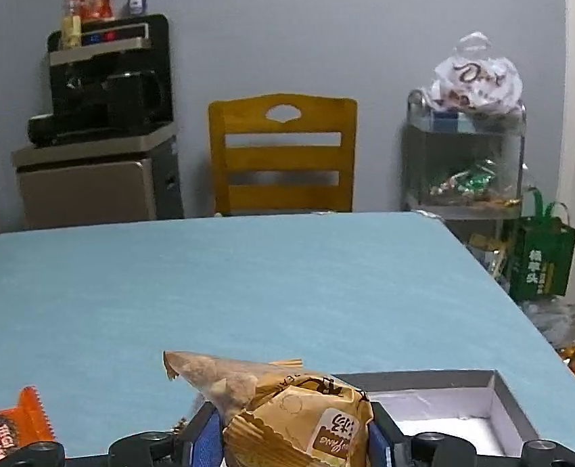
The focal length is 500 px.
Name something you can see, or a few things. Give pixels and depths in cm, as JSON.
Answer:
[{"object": "box", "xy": [507, 405], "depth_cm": 27.5}, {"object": "brown pack", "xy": [295, 449], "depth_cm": 11.1}]

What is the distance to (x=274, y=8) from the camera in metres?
1.487

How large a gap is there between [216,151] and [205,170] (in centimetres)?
20.8

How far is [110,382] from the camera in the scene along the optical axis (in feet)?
1.210

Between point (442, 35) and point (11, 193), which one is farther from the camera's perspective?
point (11, 193)

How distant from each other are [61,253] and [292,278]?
1.143 feet

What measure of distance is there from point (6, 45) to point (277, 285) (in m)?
1.608

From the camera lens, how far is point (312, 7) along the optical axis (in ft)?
4.867

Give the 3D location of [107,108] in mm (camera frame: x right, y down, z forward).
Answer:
(-543, -390, 1444)

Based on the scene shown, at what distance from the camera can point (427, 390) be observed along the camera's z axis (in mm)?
303

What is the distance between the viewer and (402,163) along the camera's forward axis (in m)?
1.627

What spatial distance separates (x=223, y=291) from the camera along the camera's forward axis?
524mm

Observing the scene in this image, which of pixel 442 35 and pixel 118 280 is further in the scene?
pixel 442 35

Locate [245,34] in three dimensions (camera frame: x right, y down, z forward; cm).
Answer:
(-13.4, -63.6, 151.7)

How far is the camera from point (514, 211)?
1.441 m

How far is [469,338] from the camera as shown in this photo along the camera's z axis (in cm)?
40.9

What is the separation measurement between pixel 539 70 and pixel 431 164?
0.543 metres

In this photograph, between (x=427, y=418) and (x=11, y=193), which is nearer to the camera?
(x=427, y=418)
